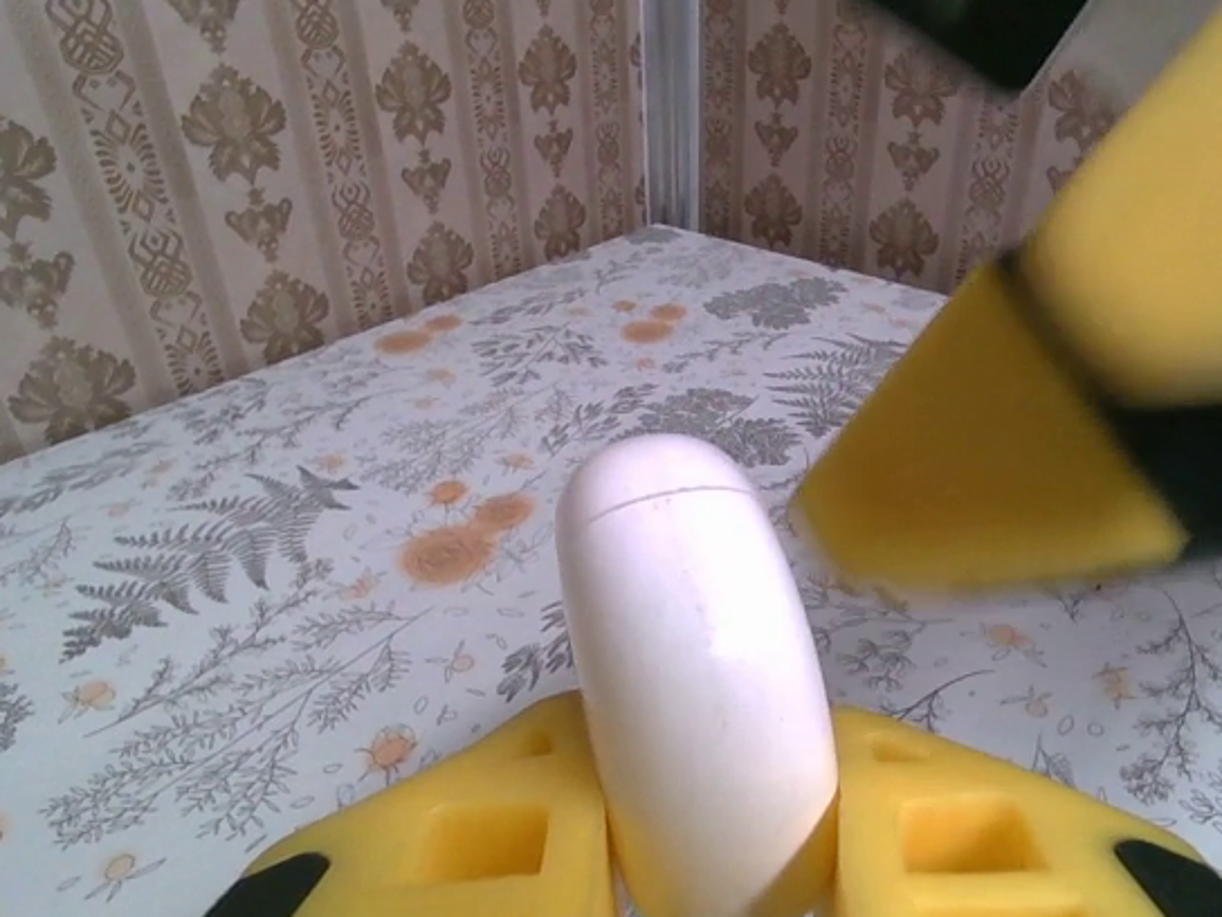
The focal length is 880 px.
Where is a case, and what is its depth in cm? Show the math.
Position in the image: (697, 702)
Opposite edges: (586, 717), (817, 659)
Size in the image = sqrt((817 - 586)**2 + (717 - 659)**2) = 238 px
Real size ~ 1.9 cm
Distance = focal length * real size / size in the image = 880 * 1.9 / 238 = 7.0 cm
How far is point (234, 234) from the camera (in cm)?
58.5
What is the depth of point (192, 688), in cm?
35.8
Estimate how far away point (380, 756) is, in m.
0.331
